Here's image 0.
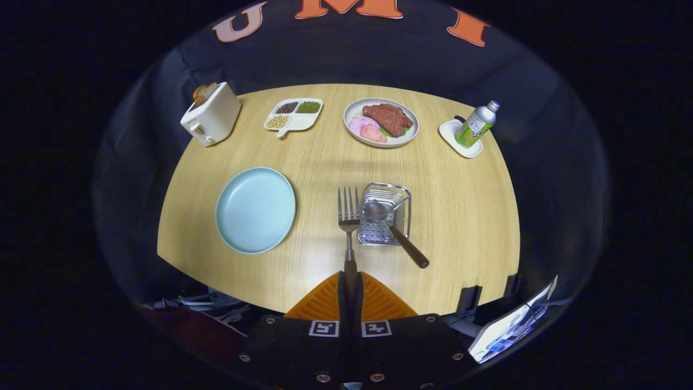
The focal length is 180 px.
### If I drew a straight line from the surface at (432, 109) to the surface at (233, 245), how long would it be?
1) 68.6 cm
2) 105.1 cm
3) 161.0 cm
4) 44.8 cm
1

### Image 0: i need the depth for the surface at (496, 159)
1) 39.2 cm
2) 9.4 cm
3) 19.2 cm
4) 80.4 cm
1

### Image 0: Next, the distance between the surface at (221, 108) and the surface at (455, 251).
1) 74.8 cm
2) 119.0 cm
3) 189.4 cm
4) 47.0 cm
1

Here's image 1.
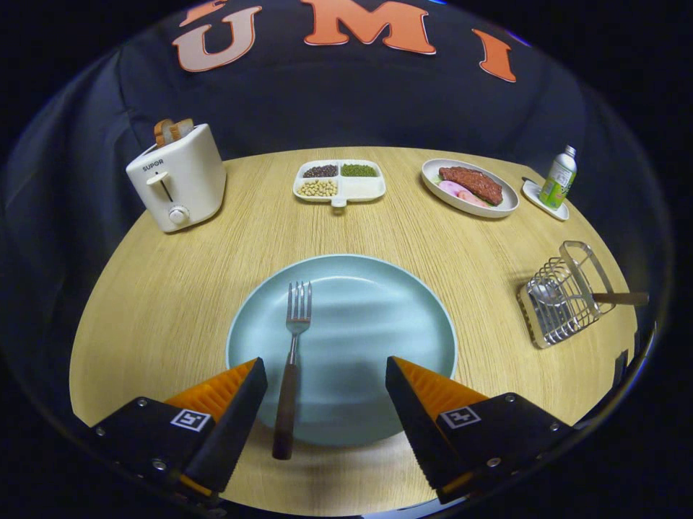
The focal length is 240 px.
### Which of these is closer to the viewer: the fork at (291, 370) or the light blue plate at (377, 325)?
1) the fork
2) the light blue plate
1

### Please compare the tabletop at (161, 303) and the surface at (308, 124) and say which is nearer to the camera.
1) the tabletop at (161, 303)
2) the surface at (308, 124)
1

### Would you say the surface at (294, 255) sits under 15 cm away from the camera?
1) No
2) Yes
1

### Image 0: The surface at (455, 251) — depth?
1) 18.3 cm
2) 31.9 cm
2

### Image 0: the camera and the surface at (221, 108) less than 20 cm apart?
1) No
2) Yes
1

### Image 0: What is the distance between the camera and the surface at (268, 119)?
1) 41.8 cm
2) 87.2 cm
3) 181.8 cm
1

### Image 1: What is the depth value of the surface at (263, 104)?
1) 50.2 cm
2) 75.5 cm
1

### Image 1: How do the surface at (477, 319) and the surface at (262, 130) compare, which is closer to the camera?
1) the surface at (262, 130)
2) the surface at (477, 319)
2

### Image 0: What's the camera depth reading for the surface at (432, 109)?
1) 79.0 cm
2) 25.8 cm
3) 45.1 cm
3

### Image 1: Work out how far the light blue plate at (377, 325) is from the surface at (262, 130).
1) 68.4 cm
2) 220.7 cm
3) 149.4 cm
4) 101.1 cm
1

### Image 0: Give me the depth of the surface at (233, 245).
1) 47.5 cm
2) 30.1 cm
2

